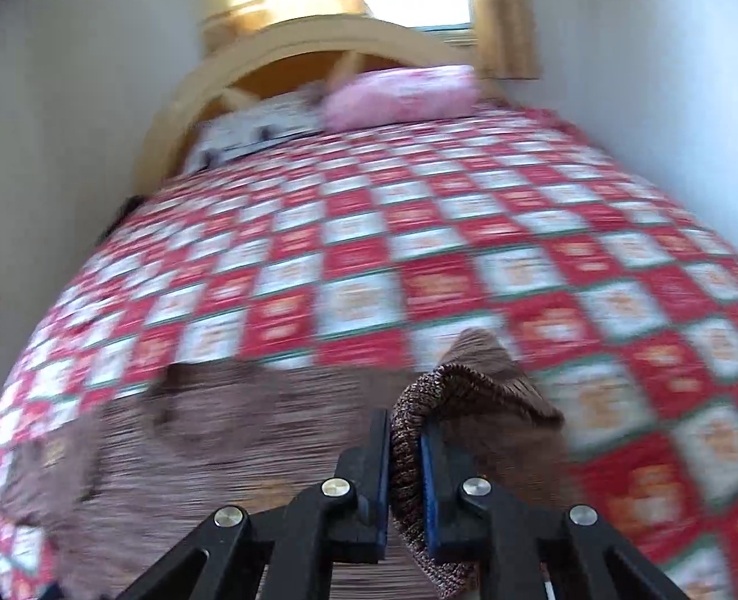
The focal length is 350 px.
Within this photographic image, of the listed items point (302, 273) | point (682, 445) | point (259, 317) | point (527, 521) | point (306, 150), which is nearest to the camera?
point (527, 521)

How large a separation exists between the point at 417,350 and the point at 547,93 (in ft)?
5.871

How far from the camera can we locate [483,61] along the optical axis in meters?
1.281

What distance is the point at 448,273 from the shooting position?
0.407 metres

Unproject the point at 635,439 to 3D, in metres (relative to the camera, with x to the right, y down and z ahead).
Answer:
(0.207, 0.106, 0.197)

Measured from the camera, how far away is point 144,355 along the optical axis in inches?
15.68

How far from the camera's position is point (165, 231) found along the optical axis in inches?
30.79

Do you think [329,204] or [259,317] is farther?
[329,204]

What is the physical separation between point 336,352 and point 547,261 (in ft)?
0.915

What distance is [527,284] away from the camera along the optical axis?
368mm

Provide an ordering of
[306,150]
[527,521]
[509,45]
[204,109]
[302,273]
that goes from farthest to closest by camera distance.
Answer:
1. [204,109]
2. [509,45]
3. [306,150]
4. [302,273]
5. [527,521]

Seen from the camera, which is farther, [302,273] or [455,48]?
[455,48]

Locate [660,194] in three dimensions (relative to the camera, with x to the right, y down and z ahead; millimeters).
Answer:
(604, -242, 522)

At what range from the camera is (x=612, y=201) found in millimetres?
493

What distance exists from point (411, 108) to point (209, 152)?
2.676ft

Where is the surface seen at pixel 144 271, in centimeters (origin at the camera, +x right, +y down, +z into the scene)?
(-47.7, -7.0, 62.9)

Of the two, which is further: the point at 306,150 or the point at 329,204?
the point at 306,150

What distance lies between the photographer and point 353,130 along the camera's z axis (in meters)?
1.142

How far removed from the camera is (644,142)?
3.808 ft

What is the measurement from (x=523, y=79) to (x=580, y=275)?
1.519 metres

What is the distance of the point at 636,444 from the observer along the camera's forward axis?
0.194 m

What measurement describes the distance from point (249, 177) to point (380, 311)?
77.0cm

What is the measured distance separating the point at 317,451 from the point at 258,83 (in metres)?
1.627
